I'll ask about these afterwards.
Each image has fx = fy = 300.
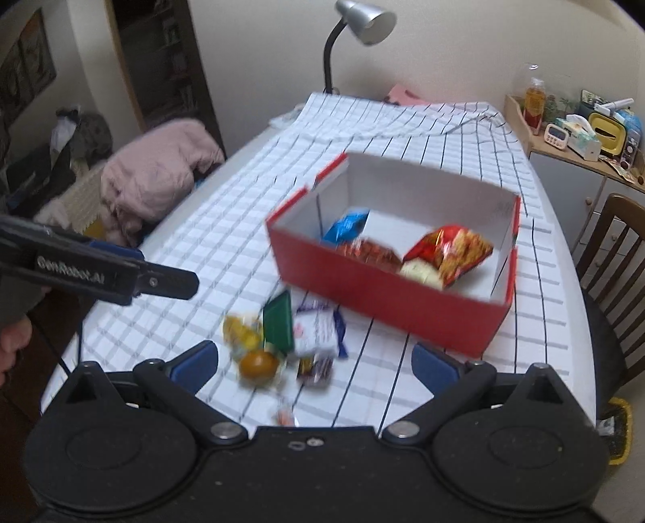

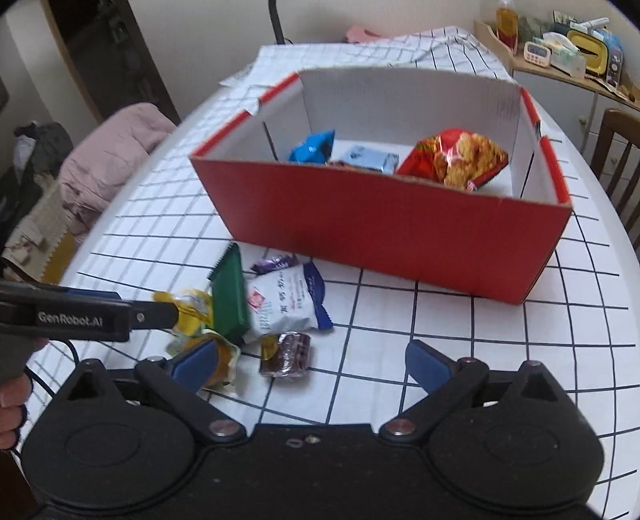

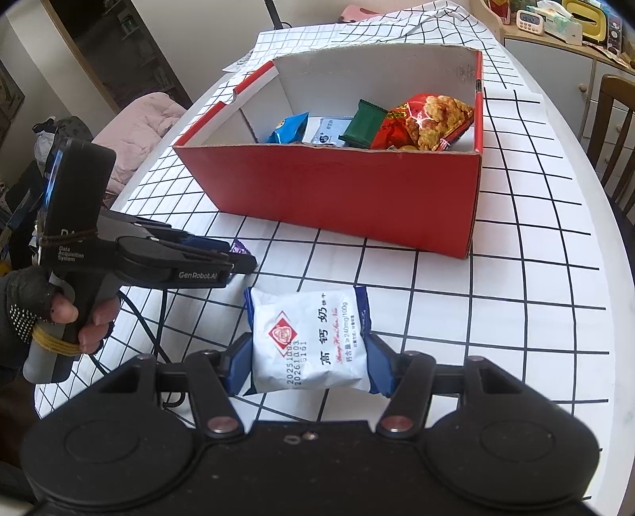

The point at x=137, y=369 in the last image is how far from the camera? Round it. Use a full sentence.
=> In camera coordinates, the point at x=137, y=369 in the last image has a depth of 8 centimeters.
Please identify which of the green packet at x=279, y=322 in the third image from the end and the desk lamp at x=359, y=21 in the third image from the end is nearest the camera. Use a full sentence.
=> Checking the green packet at x=279, y=322 in the third image from the end against the desk lamp at x=359, y=21 in the third image from the end, the one with less depth is the green packet.
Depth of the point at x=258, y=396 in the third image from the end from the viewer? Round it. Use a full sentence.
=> The camera sees the point at x=258, y=396 in the third image from the end at a depth of 31 centimeters.
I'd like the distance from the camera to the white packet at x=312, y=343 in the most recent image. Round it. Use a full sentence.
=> In camera coordinates, the white packet at x=312, y=343 in the most recent image has a depth of 14 centimeters.
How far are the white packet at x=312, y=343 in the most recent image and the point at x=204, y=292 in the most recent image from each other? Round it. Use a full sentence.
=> Measured point to point, the white packet at x=312, y=343 in the most recent image and the point at x=204, y=292 in the most recent image are 19 centimeters apart.
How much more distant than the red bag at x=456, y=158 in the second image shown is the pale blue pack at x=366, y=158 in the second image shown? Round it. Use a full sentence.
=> The depth of the pale blue pack at x=366, y=158 in the second image shown minus the depth of the red bag at x=456, y=158 in the second image shown comes out to 7 centimeters.
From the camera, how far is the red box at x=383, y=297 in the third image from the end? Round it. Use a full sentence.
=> The range from the camera to the red box at x=383, y=297 in the third image from the end is 32 centimeters.
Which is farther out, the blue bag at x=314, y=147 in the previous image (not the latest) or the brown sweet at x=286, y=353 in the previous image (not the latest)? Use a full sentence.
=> Of the blue bag at x=314, y=147 in the previous image (not the latest) and the brown sweet at x=286, y=353 in the previous image (not the latest), the camera is farther from the blue bag.
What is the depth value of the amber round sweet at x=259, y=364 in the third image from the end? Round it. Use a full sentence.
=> The amber round sweet at x=259, y=364 in the third image from the end appears at a camera distance of 30 centimeters.
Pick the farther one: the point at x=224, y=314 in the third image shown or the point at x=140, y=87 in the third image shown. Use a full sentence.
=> Between the point at x=224, y=314 in the third image shown and the point at x=140, y=87 in the third image shown, the more distant from the lens is the point at x=140, y=87 in the third image shown.
